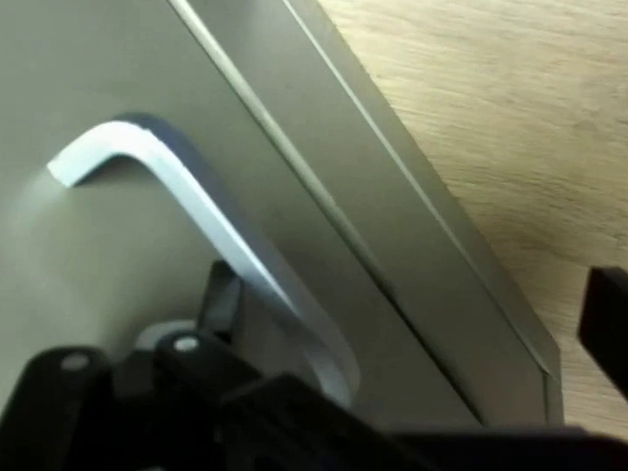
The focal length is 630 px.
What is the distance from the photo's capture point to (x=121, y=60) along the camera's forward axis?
18.4 centimetres

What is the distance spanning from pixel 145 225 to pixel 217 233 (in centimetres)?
3.0

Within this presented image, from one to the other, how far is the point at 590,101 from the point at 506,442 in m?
0.27

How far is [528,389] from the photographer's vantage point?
31.3 centimetres

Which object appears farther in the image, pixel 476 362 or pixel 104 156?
pixel 476 362

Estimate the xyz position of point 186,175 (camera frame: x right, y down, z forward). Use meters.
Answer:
(-0.028, -0.013, 0.137)

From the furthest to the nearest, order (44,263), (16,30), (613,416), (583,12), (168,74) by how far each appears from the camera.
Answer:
(613,416)
(583,12)
(168,74)
(16,30)
(44,263)

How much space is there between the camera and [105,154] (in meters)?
0.14

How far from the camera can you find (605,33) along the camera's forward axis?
0.31 meters

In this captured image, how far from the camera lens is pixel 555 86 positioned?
12.84 inches

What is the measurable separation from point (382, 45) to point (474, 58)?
0.05 meters

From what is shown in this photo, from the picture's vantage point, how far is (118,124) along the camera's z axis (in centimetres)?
13.7

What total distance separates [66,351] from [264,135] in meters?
0.14

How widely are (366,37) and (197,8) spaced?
13.6 cm

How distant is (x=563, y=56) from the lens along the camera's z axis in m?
0.32

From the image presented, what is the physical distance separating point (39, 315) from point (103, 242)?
2.6cm

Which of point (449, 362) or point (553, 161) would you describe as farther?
point (553, 161)

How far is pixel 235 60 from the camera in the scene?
0.23 metres

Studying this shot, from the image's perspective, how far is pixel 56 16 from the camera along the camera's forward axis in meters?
0.17

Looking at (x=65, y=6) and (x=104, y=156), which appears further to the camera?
(x=65, y=6)

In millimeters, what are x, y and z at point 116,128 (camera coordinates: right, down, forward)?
(-44, -24, 137)

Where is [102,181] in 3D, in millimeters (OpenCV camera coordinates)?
(-53, -14, 157)

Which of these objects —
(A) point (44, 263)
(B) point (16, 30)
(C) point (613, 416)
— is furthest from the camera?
(C) point (613, 416)
